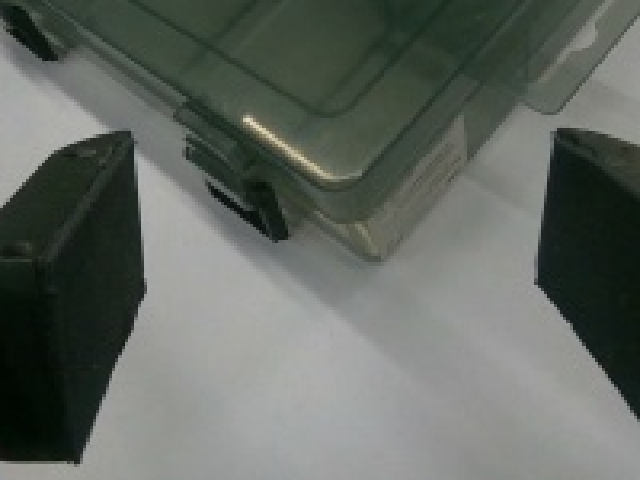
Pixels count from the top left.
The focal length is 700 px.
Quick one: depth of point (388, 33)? ~20.2 centimetres
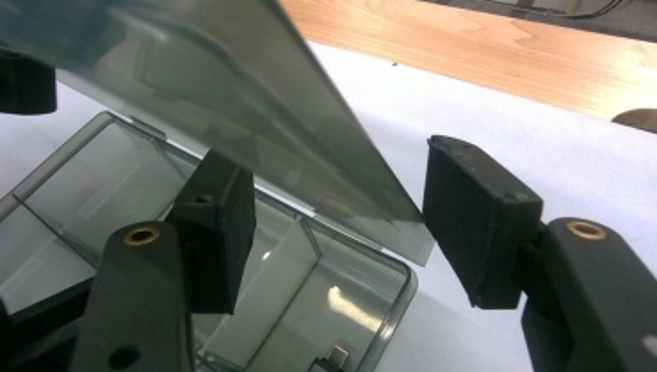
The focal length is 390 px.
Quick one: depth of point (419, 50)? ~29.3 centimetres
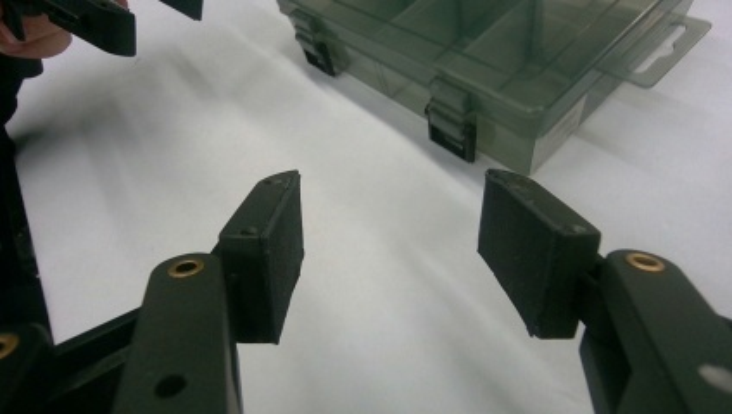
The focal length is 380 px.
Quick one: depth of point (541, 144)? ~15.5 centimetres
